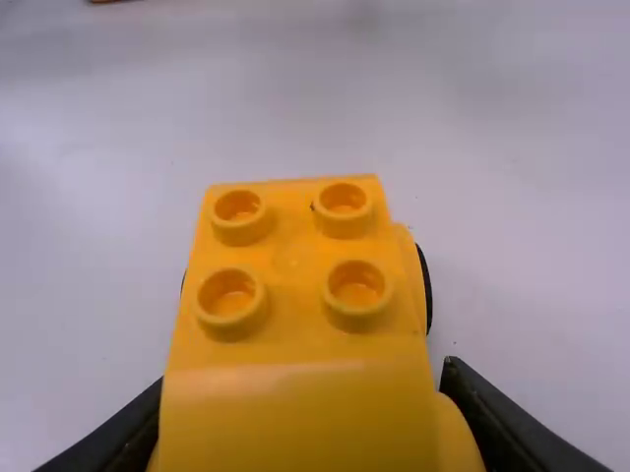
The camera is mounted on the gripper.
Find the depth of the spot at pixel [107, 348].
A: 11.9 centimetres B: 5.5 centimetres
A
Can you tell how far the spot at pixel [34, 216] is from the camera?
A: 47.0 centimetres B: 27.6 centimetres C: 16.3 centimetres
C
i need the depth for the spot at pixel [602, 232]
A: 20.1 centimetres B: 8.2 centimetres C: 12.8 centimetres D: 5.2 centimetres
C
Please tell me the depth of the spot at pixel [516, 158] as seen from the camera.
A: 10.5 centimetres B: 15.6 centimetres
B
distance from the spot at pixel [607, 174] to the spot at pixel [516, 158]?
A: 5.2 centimetres B: 3.2 centimetres
B
Guess how far the spot at pixel [607, 174] is from the lens.
A: 14.5 centimetres B: 5.8 centimetres C: 9.2 centimetres D: 3.7 centimetres
A
What is the Euclidean distance between the spot at pixel [602, 232] and the spot at pixel [34, 216]?
A: 10.3 centimetres B: 21.9 centimetres
B
